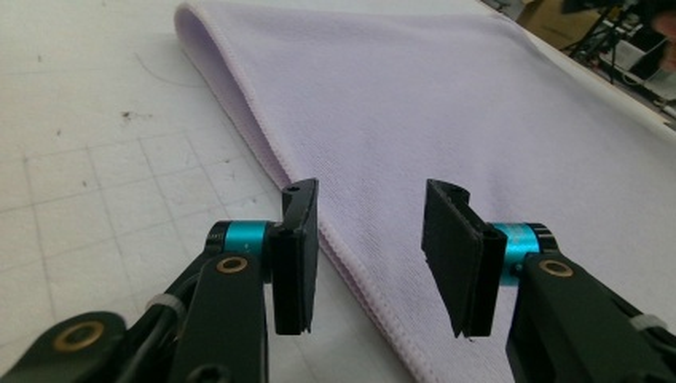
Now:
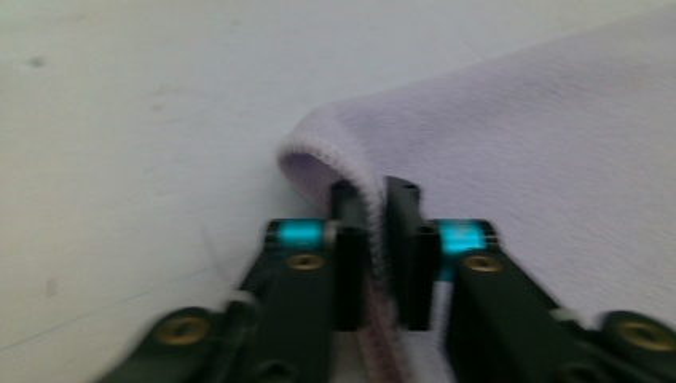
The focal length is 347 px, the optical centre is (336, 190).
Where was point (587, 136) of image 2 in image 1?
[362, 58]
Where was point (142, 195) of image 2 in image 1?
[97, 36]
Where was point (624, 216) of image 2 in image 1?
[371, 85]
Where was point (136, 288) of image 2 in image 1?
[95, 66]
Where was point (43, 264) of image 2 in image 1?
[34, 49]
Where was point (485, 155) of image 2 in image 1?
[303, 55]
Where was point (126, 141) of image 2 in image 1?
[84, 14]
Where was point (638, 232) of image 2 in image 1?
[376, 91]
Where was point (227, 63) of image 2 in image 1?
out of view
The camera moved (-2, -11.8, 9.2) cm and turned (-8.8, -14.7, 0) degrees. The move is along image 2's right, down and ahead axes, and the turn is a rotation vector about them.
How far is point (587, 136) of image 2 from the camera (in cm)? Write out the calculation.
Same point in image 1: (362, 58)
Lens distortion: small
With the camera's turn undone = (362, 58) rotated by (8.8, 14.7, 0) degrees = (461, -18)
Parallax in y = -18 - 136 = -154 px
Pixels from centre = -18 - 190 = -208 px
Depth = (focal length * move down - pixels from centre * move ahead) / parallax = (347 * (-11.8) - (-208) * 9.2) / (-154) = (-4094.6 - (-1913.6)) / (-154) = -2181 / (-154) = 14.2 cm
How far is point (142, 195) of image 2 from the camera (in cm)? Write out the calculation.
Same point in image 1: (97, 36)
Lens distortion: small
With the camera's turn undone = (97, 36) rotated by (8.8, 14.7, 0) degrees = (198, -7)
Parallax in y = -7 - 195 = -202 px
Pixels from centre = -7 - 190 = -197 px
Depth = (focal length * move down - pixels from centre * move ahead) / parallax = (347 * (-11.8) - (-197) * 9.2) / (-202) = (-4094.6 - (-1812.4)) / (-202) = -2282.2 / (-202) = 11.3 cm
